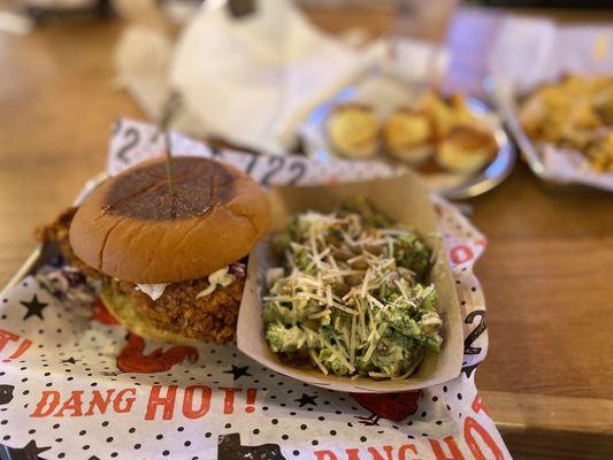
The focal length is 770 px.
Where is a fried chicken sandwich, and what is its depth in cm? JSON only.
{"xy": [168, 246], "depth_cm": 36.2}
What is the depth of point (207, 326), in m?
0.378
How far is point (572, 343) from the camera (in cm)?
38.7
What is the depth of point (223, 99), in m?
0.542
